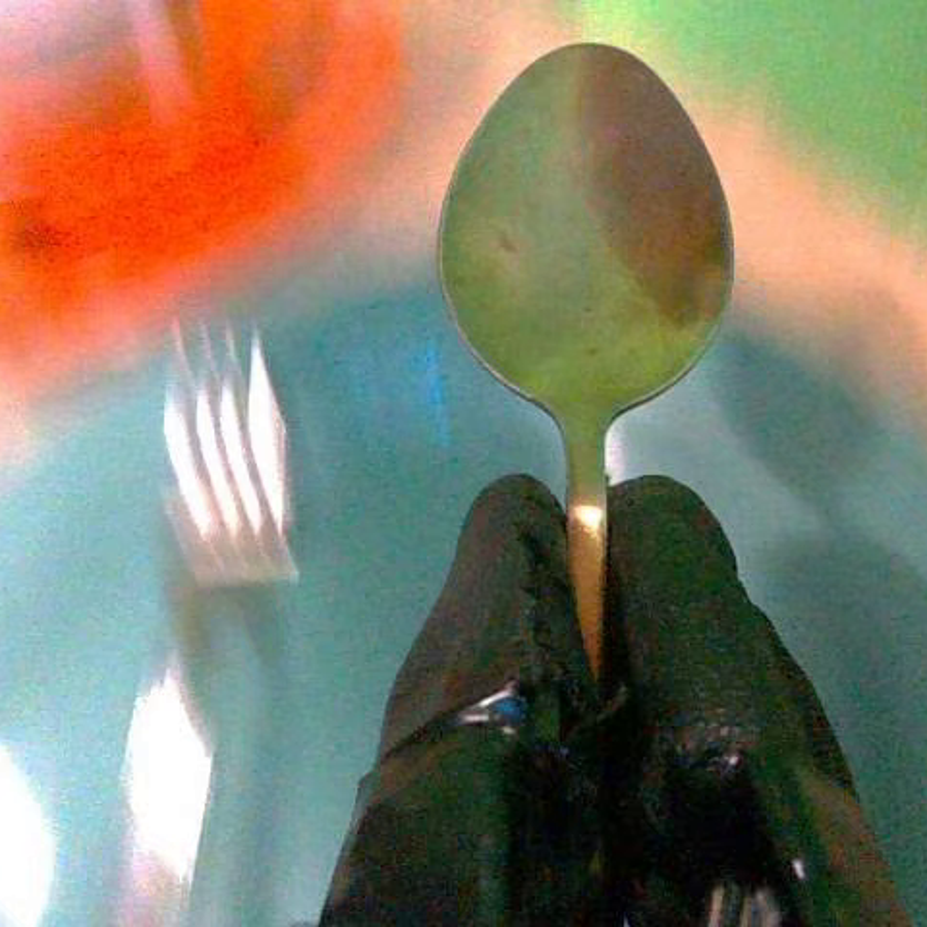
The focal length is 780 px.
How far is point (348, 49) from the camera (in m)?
0.25
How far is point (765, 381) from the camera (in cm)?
17.0
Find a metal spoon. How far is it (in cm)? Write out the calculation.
Location: (588, 211)
Endpoints: (497, 376), (731, 280)
Span in pixels = √((731 - 497)² + (376 - 280)²) = 253 px
Physical span ≈ 3.9 cm
Distance = focal length · physical span / span in pixels = 780 · 3.9 / 253 = 12.0 cm
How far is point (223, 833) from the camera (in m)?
0.13
